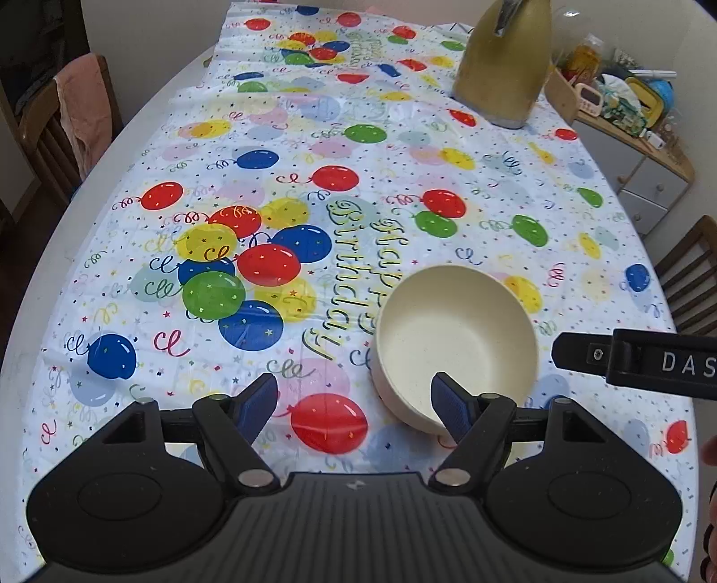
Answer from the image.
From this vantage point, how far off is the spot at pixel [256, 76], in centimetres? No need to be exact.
Depth: 44 cm.
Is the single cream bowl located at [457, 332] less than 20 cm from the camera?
No.
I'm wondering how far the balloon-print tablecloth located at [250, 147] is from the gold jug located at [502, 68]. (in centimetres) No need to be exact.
roughly 37 cm
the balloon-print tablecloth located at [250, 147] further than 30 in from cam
No.
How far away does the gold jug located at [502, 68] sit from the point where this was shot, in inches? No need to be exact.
Depth: 14 in.
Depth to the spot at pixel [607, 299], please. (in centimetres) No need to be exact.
About 30 cm.
